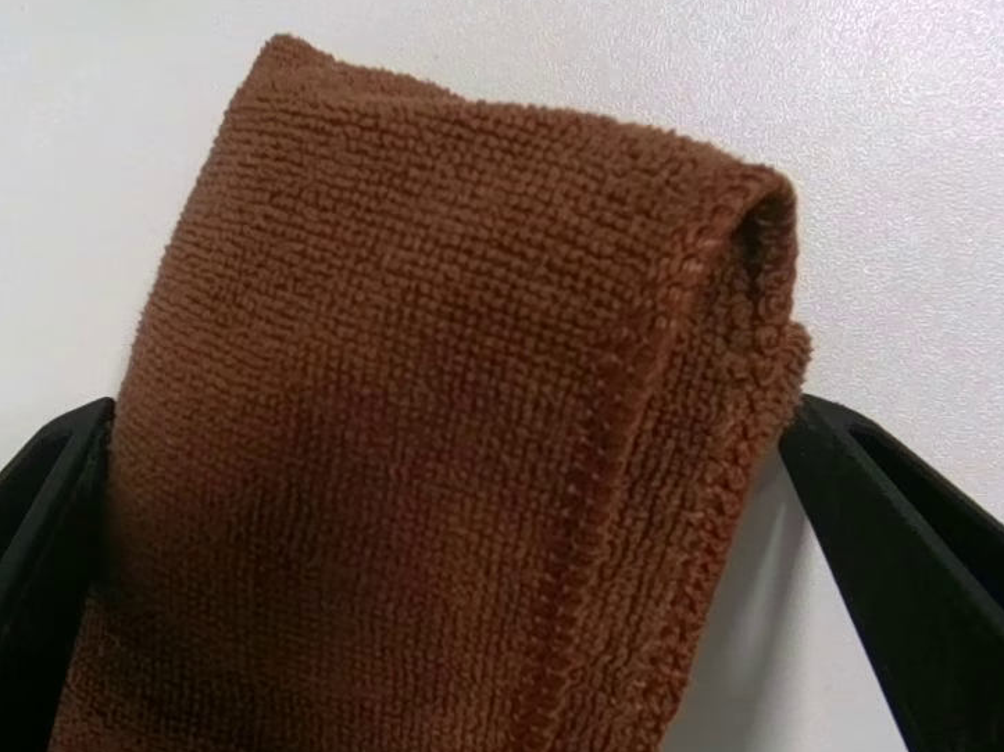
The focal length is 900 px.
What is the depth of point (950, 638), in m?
0.086
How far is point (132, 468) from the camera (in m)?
0.106
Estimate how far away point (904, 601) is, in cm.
9.4
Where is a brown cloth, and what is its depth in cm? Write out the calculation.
Pixel: (360, 687)
Edges: (110, 468), (703, 616)
Span in the image = √((703 - 110)² + (616 - 468)²) = 611 px
True span ≈ 6.9 cm
Distance from the camera = focal length × true span / span in the image = 900 × 6.9 / 611 = 10.2 cm
